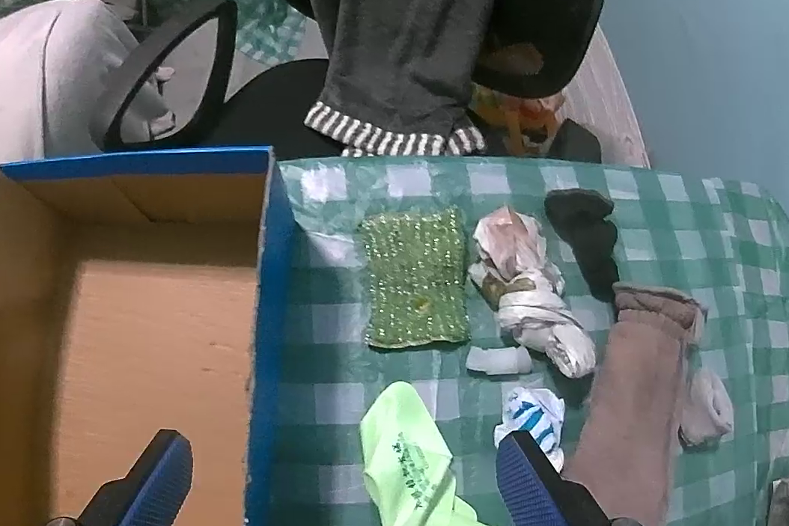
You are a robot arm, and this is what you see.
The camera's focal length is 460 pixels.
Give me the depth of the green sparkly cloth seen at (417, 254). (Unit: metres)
Depth: 0.342 m.
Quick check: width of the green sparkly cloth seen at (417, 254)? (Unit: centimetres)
I'd estimate 7.3 cm.
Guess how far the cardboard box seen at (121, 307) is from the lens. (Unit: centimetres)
I'd estimate 35.0 cm.
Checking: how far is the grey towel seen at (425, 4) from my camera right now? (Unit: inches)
Depth: 19.0 in.
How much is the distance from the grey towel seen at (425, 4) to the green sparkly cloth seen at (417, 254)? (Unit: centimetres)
About 37.7 cm apart.
